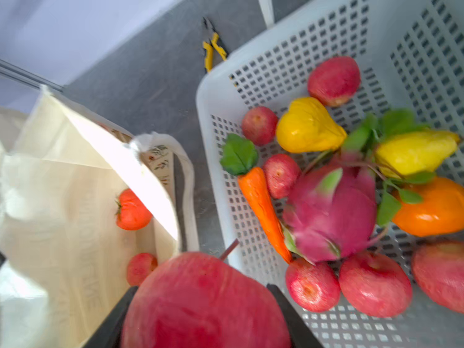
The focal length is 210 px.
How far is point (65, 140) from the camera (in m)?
0.239
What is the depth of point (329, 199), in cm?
20.9
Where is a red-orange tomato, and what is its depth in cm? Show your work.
Position in the image: (132, 210)
Edges: (118, 200), (142, 228)
Apparent size = sqrt((142 - 118)^2 + (228 - 200)^2) = 37 px
Real size: about 6.7 cm
Distance = focal length * real size / apparent size = 210 * 6.7 / 37 = 38.0 cm
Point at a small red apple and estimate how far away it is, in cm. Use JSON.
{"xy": [140, 268], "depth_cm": 38.4}
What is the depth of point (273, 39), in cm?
25.2
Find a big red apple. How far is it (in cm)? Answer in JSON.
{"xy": [203, 315], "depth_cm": 6.0}
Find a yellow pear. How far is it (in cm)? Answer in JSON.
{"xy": [310, 125], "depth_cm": 25.3}
